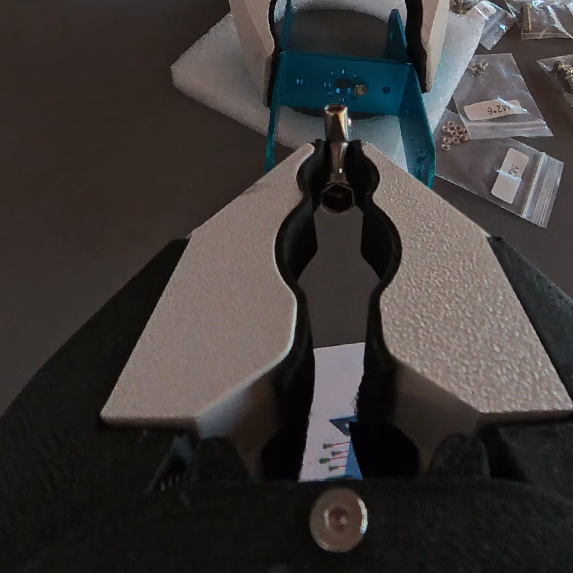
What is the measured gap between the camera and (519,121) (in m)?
0.21

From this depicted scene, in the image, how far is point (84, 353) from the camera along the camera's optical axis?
8.1cm

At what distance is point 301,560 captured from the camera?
54mm

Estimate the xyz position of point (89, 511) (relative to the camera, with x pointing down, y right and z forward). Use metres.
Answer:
(0.024, -0.022, 0.064)

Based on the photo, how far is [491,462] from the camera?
65mm

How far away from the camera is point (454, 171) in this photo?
20.1cm

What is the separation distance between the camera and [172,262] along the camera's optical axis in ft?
0.31

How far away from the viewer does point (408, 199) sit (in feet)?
0.34

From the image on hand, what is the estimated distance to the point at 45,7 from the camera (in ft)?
0.78

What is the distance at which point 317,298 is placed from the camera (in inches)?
7.08

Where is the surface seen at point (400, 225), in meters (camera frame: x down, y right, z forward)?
(-0.013, 0.024, 0.096)
